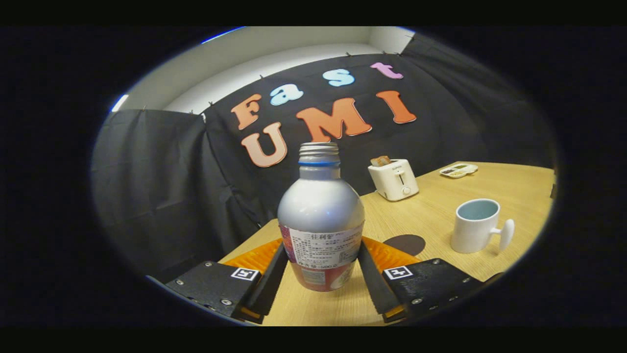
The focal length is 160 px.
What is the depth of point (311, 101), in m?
0.739
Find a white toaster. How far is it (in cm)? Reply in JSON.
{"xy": [393, 175], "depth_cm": 46.0}
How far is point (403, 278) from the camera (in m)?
0.060
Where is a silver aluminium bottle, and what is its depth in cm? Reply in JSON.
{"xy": [321, 206], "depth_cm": 9.6}
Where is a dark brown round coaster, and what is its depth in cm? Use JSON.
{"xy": [410, 243], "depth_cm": 24.7}
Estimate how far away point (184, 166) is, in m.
0.694
